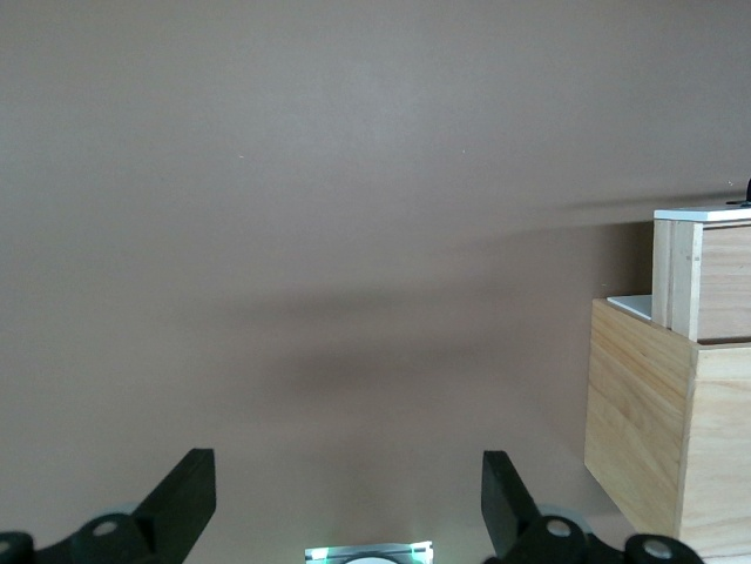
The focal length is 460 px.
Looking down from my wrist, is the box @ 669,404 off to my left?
Nope.

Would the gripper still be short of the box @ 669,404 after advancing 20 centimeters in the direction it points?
Yep.

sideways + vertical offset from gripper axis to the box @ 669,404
Right 30.3 centimeters, down 8.2 centimeters.

